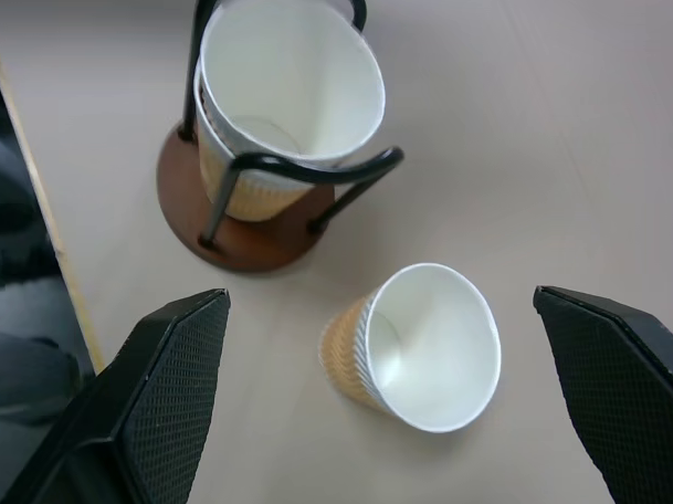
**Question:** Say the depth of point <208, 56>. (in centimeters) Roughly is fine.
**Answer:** Depth: 18 centimeters.

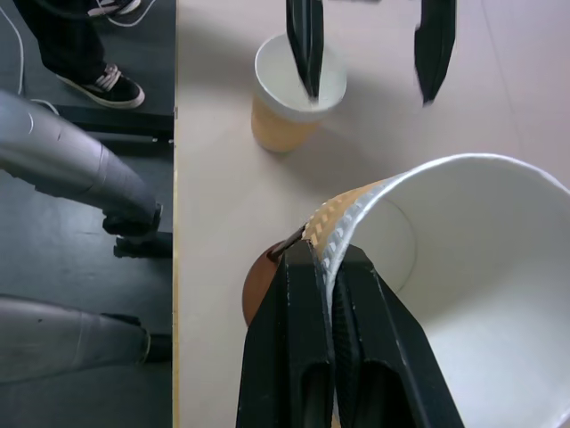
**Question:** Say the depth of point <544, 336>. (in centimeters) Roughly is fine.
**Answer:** Depth: 10 centimeters.

